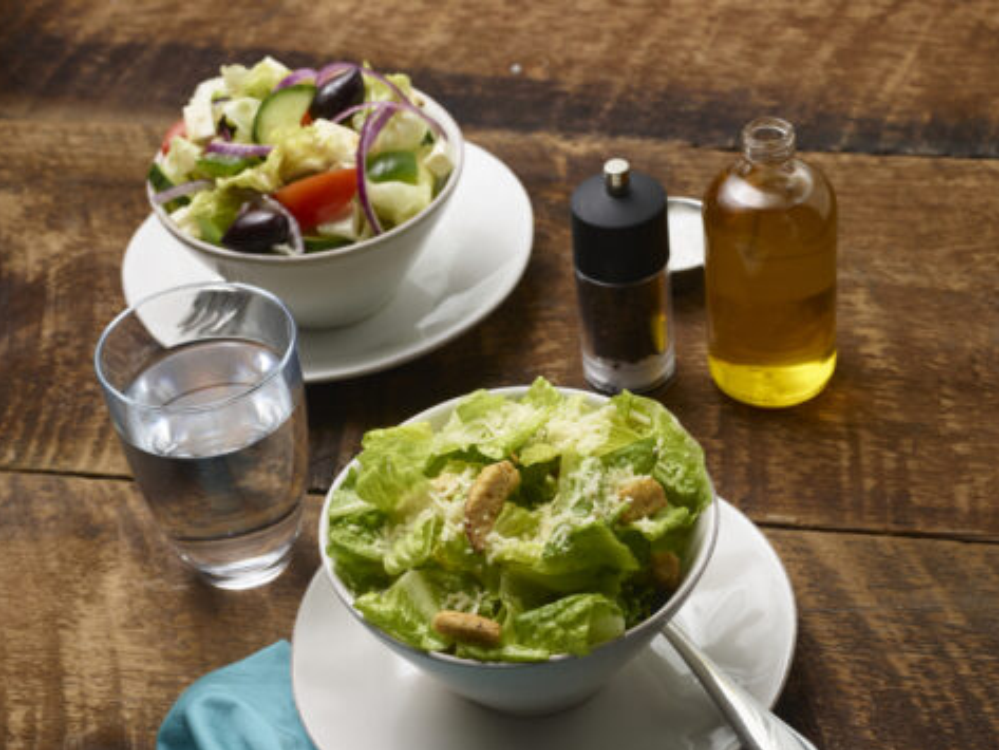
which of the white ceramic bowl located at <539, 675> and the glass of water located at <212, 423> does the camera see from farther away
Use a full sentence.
When the white ceramic bowl located at <539, 675> and the glass of water located at <212, 423> are compared by camera distance, the farther is the glass of water.
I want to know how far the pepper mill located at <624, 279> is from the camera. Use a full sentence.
The camera is separated from the pepper mill located at <624, 279> by 101.9 centimetres.
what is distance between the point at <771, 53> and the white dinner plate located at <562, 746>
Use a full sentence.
Measured point to point, the point at <771, 53> and the white dinner plate located at <562, 746> are 52.2 centimetres apart.
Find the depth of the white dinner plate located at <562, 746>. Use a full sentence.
The white dinner plate located at <562, 746> is at a depth of 88.1 centimetres.
